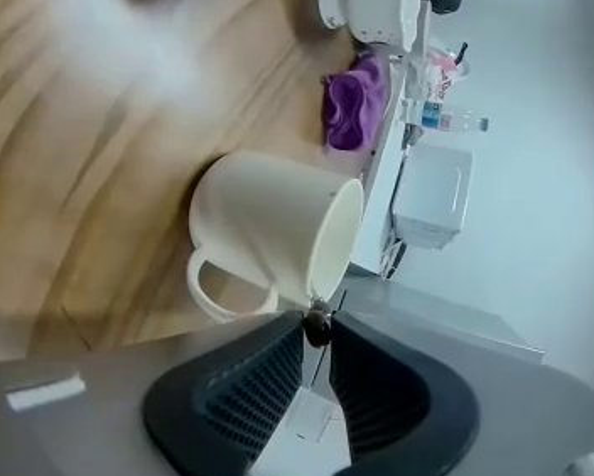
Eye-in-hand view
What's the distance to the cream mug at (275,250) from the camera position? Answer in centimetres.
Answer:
approx. 12.4 centimetres
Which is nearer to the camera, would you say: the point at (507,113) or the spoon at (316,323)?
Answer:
the spoon at (316,323)
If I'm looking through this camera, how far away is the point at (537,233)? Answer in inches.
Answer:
approx. 44.1 inches
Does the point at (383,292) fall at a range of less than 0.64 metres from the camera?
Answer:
no
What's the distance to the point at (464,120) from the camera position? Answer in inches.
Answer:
approx. 18.4 inches
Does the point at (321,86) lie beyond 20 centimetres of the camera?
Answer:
yes
